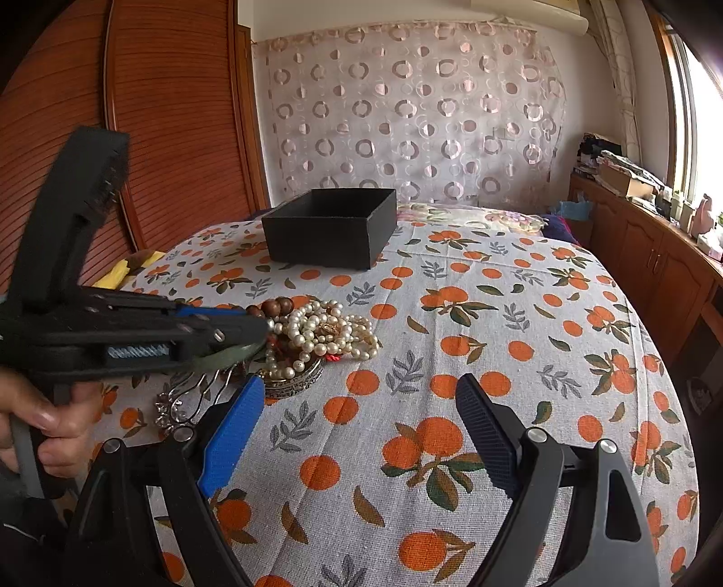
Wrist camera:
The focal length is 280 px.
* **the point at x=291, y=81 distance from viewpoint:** 1.62 m.
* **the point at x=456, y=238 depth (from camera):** 0.34 m.
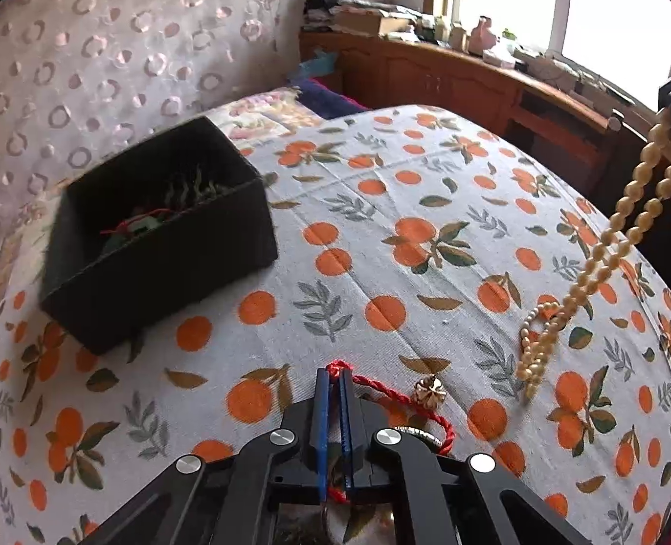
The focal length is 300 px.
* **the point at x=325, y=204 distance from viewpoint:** 0.21 m.
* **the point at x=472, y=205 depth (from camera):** 0.21 m.
